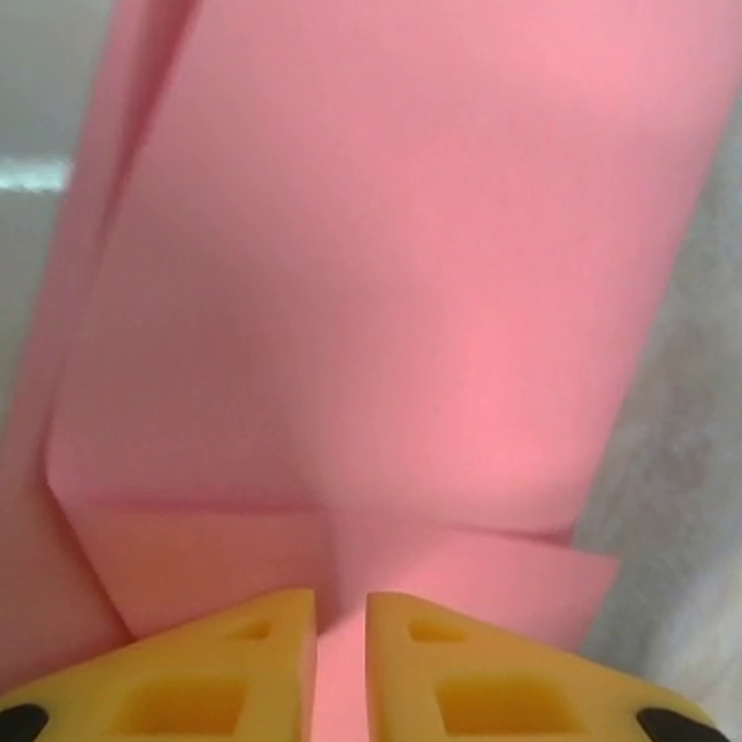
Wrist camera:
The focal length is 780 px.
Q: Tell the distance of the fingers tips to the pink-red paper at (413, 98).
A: 6.3 centimeters
